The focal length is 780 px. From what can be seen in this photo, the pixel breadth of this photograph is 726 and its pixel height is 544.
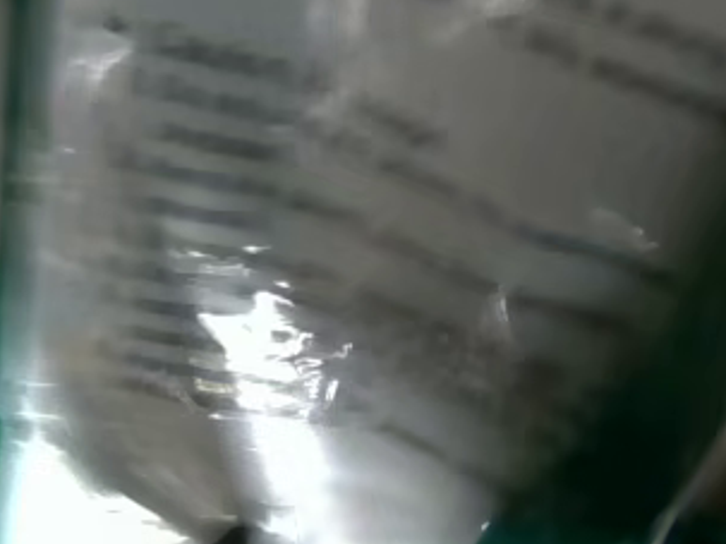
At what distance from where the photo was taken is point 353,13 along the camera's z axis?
6.9cm

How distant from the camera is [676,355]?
7.9 centimetres

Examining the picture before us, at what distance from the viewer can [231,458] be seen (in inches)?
3.54

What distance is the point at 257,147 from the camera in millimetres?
75

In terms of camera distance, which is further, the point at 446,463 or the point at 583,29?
the point at 446,463

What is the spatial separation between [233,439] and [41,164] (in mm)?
35

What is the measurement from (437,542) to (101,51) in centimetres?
6.5

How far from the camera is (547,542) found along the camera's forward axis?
90 mm

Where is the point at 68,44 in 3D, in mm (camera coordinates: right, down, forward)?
(-26, -20, 73)

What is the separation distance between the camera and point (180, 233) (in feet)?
0.262

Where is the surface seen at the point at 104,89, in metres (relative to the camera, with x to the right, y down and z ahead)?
(-0.023, -0.017, 0.075)

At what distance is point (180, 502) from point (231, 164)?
42mm

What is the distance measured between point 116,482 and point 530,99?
64 millimetres

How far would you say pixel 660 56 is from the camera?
0.068 m

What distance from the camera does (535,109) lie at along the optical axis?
71mm

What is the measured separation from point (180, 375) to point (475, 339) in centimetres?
3.2

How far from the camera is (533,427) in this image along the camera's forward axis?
0.279ft

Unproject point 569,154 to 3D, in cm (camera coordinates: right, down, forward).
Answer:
(2.0, -1.1, 7.2)

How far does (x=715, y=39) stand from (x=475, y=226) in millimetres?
28
